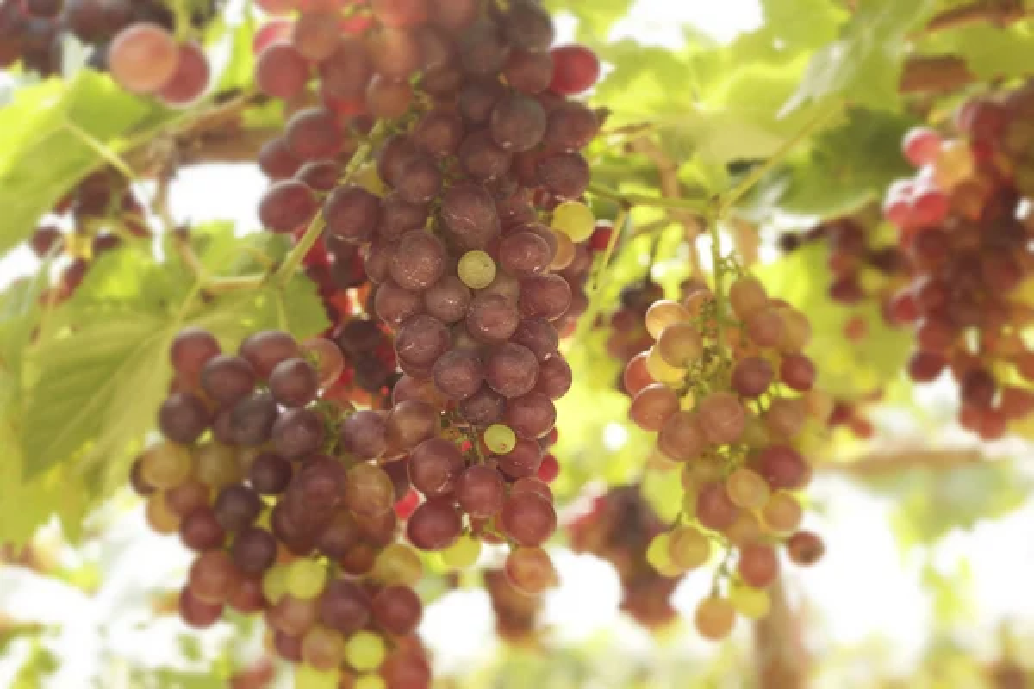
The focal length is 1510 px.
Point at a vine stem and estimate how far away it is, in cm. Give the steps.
Position in the image: (319, 219)
Edge pixels: (278, 286), (383, 121)
Size in the image = sqrt((383 - 278)**2 + (286 - 121)**2) = 196 px
True size ~ 6.8 cm
Distance from the camera = focal length * true size / size in the image = 1510 * 6.8 / 196 = 52.4 cm
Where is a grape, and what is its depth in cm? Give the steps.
Position in the image: (143, 57)
Edge pixels: (114, 78), (173, 38)
Size in the image = sqrt((173 - 114)**2 + (78 - 38)**2) = 71 px
True size ~ 2.2 cm
Distance from the camera = focal length * true size / size in the image = 1510 * 2.2 / 71 = 46.8 cm
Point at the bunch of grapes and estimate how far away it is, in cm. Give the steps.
Position in the image: (731, 436)
Edge pixels: (721, 267), (731, 629)
Size in the image = sqrt((731 - 721)**2 + (629 - 267)**2) = 362 px
True size ~ 12.3 cm
Distance from the camera = focal length * true size / size in the image = 1510 * 12.3 / 362 = 51.3 cm
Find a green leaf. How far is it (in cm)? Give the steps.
Position in the image: (838, 167)
Edge pixels: (753, 214), (914, 121)
Size in the image = sqrt((914 - 753)**2 + (214 - 121)**2) = 186 px
True size ~ 8.7 cm
Distance from the camera = focal length * true size / size in the image = 1510 * 8.7 / 186 = 70.6 cm
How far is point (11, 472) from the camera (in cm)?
62.6
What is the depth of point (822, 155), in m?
0.712
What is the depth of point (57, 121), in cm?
59.1
